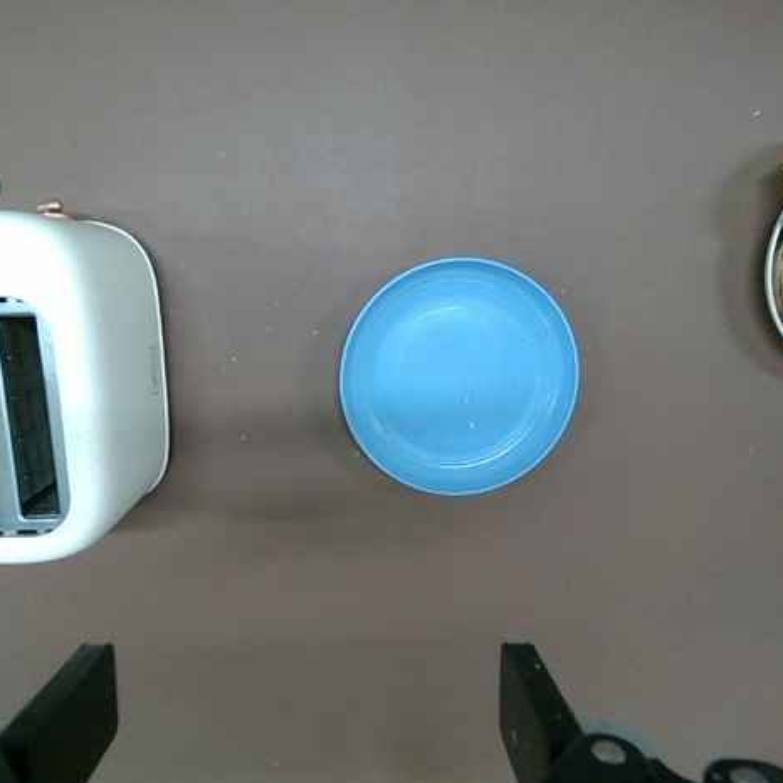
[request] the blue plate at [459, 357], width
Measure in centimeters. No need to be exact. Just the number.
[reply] 20
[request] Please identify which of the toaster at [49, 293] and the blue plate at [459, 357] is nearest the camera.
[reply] toaster
